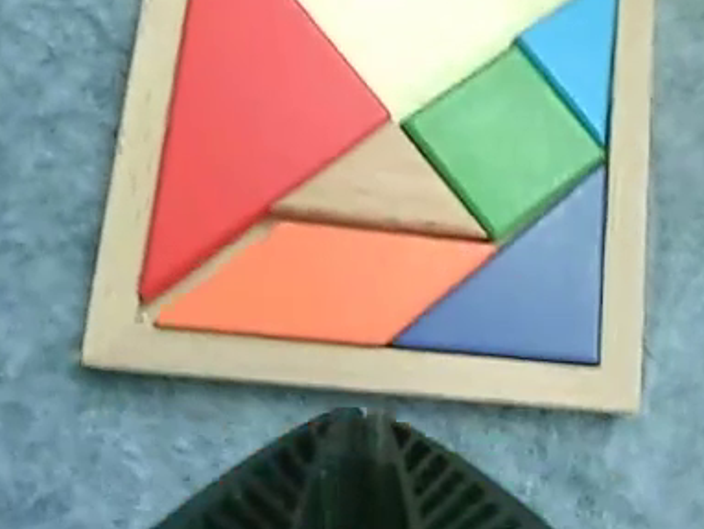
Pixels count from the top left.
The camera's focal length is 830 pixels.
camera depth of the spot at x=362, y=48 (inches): 8
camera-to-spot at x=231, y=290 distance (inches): 7
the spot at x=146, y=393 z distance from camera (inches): 7
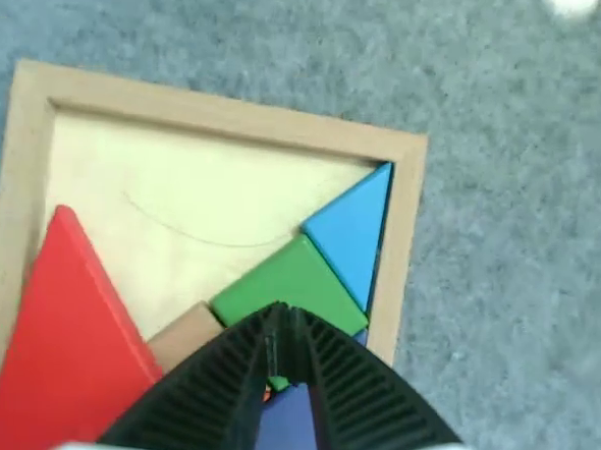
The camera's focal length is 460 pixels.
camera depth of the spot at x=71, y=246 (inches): 5
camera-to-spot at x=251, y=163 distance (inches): 6
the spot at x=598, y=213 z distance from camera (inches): 7
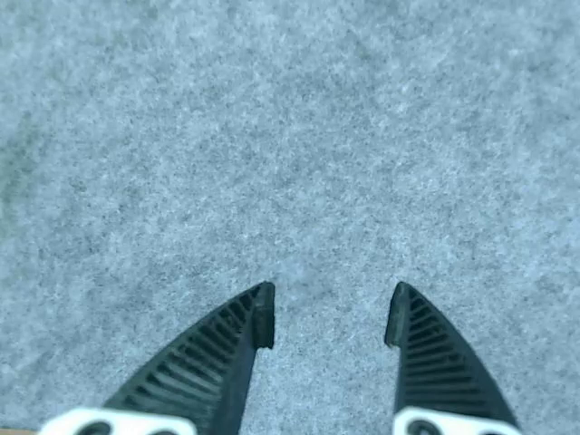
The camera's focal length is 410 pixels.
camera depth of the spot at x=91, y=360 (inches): 7
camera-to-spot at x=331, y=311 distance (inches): 7
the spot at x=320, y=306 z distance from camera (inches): 7
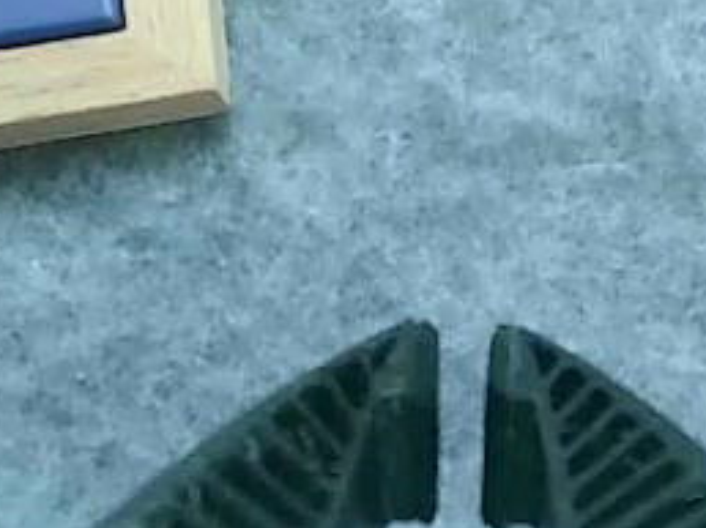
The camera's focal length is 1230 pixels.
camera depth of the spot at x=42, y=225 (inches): 6
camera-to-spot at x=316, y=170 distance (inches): 6
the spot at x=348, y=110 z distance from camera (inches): 6
